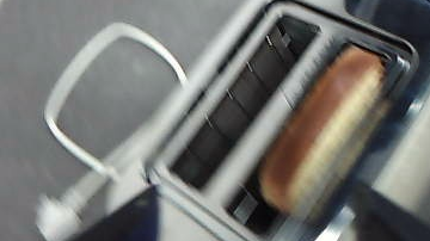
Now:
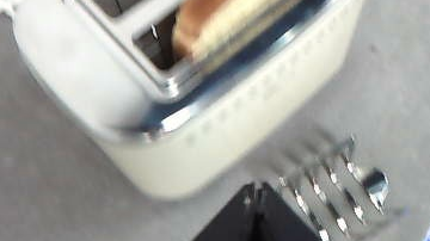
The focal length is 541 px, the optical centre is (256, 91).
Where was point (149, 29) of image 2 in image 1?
[239, 189]
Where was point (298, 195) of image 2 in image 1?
out of view
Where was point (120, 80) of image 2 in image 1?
out of view
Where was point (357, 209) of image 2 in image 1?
out of view
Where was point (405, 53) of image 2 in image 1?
out of view
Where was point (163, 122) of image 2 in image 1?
out of view
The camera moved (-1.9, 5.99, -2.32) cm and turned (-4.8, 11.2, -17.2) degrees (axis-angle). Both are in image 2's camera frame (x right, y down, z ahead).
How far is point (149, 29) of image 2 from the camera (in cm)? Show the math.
Match in image 1: (239, 189)
Lens distortion: small
With the camera's turn undone = (239, 189) rotated by (4.8, -11.2, 17.2) degrees = (111, 120)
Shift in y = 120 − 29 = 91 px
Pixels from centre = 120 − 91 = 29 px
Depth = (focal length × move down − pixels from centre × move ahead) ÷ shift = (541 × 5.99 − 29 × (-2.32)) ÷ 91 = (3240.59 − (-67.28)) ÷ 91 = 3307.87 ÷ 91 = 36.4 cm
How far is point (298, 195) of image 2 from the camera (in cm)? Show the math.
Match in image 1: out of view, so can't triangulate
Depth ≈ 49.1 cm
